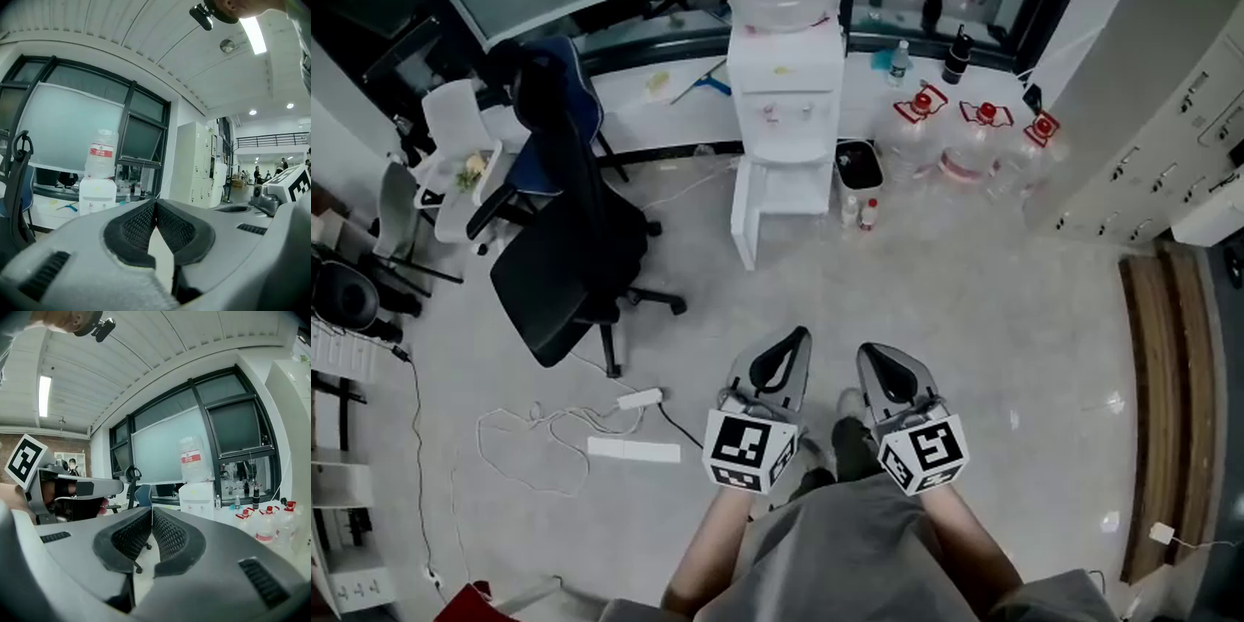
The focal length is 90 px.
### Which of the two, point [171, 126] or the dispenser near [98, 195], is further from the camera? Tell me briefly.
Point [171, 126] is deeper.

### How far back from the lens is point [169, 76] (m)? Tell me briefly.
It's about 1.5 m away.

### In this picture, how far from the camera is point [228, 201] (m)? Tell me briefly.
That's 2.0 m.

### Find out if point [155, 149] is farther than 1.4 m from the camera
Yes.

### Point [143, 109] vs point [120, 145]: is the first one farther from the camera?
Yes.

### What distance is point [115, 122] from the camera at (m)? Tell me briefly.
Somewhere near 1.4 m.

